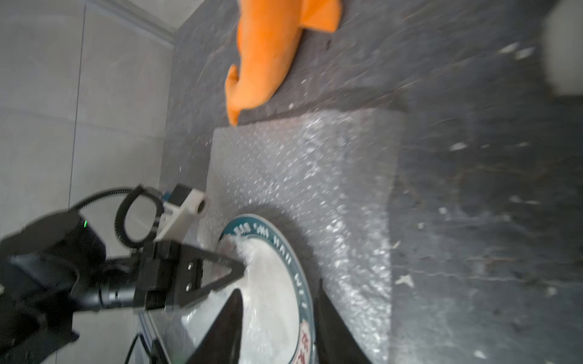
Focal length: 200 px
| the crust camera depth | crust not visible |
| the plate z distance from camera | 19 centimetres |
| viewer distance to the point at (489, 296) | 11 centimetres |
